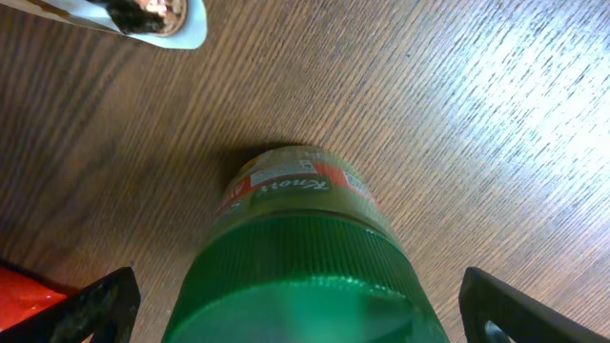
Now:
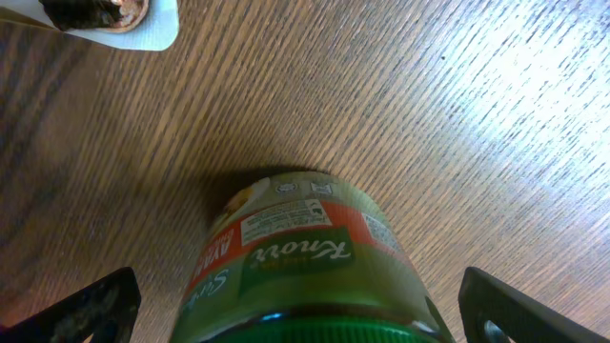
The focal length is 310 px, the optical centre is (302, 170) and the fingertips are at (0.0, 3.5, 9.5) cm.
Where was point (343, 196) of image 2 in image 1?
[329, 160]
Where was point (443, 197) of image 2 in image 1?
[416, 171]
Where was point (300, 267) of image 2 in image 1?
[293, 192]
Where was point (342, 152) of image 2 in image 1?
[331, 132]
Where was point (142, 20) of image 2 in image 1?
[180, 27]
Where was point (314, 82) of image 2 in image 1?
[308, 75]
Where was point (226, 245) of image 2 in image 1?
[239, 189]
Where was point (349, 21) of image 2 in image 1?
[334, 27]
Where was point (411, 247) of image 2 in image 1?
[391, 215]
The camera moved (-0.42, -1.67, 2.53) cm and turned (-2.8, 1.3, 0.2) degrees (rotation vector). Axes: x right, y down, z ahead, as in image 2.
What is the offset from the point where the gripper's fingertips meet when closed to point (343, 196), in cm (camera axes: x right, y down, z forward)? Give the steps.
Match in image 1: (329, 160)
Lens distortion: small
Without the rotation = (329, 160) rotated by (2.8, -1.3, -0.2) degrees = (322, 145)
Shift in y = 145 - 196 = -51 px
Pixels from centre = 145 - 170 = -25 px
Depth = (focal length · move down - pixels from centre · move ahead) / shift = (310 · (-1.67) - (-25) · 2.53) / (-51) = (-517.7 - (-63.25)) / (-51) = -454.45 / (-51) = 8.9 cm
Right of the camera = (x - centre x) · depth / focal length = (343 - 302) · 8.9 / 310 = 1.2 cm
Down from the camera = (y - centre y) · depth / focal length = (196 - 170) · 8.9 / 310 = 0.7 cm
Offset = (right, down, depth) - fingertips = (1.2, 0.7, 8.9) - (0.0, 3.5, 9.5) = (1.2, -2.8, -0.6) cm
If I closed now, would that point be between the fingertips? no
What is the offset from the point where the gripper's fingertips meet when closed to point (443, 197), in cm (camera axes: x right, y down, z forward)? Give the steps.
Match in image 1: (416, 171)
Lens distortion: small
Without the rotation = (416, 171) rotated by (2.8, -1.3, -0.2) degrees = (408, 156)
Shift in y = 156 - 197 = -41 px
Pixels from centre = 156 - 170 = -14 px
Depth = (focal length · move down - pixels from centre · move ahead) / shift = (310 · (-1.67) - (-14) · 2.53) / (-41) = (-517.7 - (-35.42)) / (-41) = -482.28 / (-41) = 11.8 cm
Right of the camera = (x - centre x) · depth / focal length = (443 - 302) · 11.8 / 310 = 5.4 cm
Down from the camera = (y - centre y) · depth / focal length = (197 - 170) · 11.8 / 310 = 1.0 cm
Offset = (right, down, depth) - fingertips = (5.4, 1.0, 11.8) - (0.0, 3.5, 9.5) = (5.4, -2.5, 2.3) cm
If I closed now, would that point be between the fingertips? no
